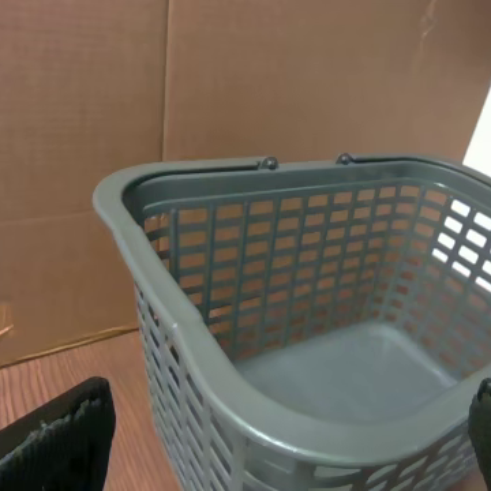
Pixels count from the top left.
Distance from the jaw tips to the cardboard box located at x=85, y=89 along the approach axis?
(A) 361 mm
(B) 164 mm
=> A
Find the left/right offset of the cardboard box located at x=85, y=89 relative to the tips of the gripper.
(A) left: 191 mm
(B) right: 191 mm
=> A
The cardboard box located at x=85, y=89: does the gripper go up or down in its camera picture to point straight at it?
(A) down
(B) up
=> B
